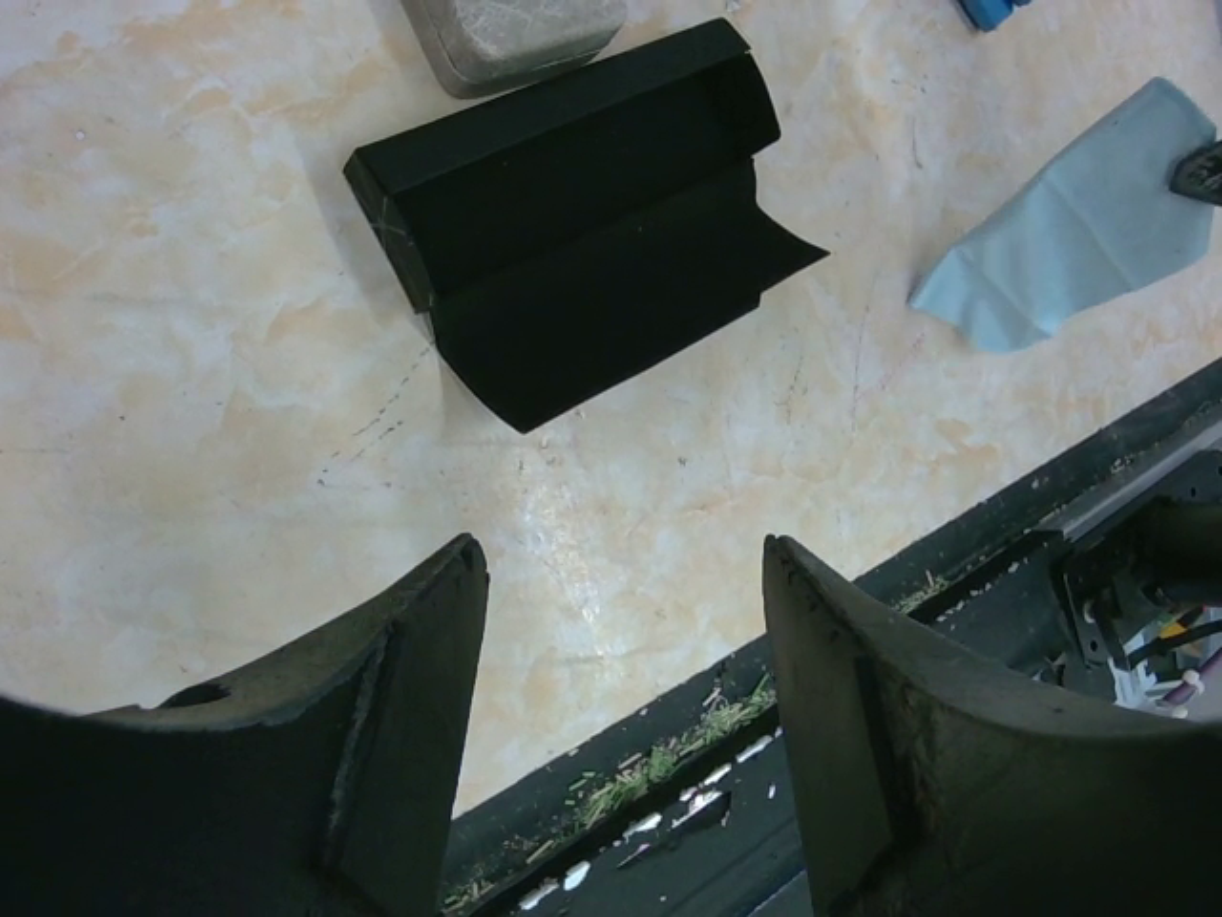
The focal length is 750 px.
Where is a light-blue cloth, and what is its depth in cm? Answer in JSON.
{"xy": [1096, 228], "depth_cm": 31.2}
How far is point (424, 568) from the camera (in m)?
0.126
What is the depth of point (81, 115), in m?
0.212
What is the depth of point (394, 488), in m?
0.253
